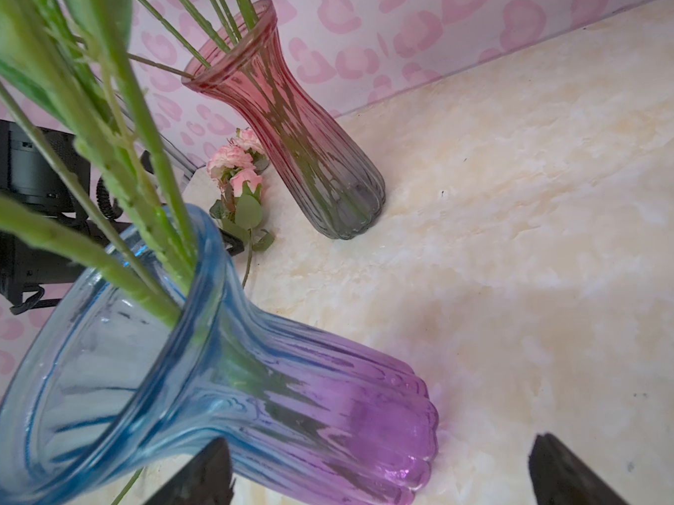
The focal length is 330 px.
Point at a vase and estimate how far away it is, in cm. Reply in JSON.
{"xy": [331, 177], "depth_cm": 35.3}
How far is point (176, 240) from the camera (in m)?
0.10
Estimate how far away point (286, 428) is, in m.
0.15
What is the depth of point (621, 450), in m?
0.20
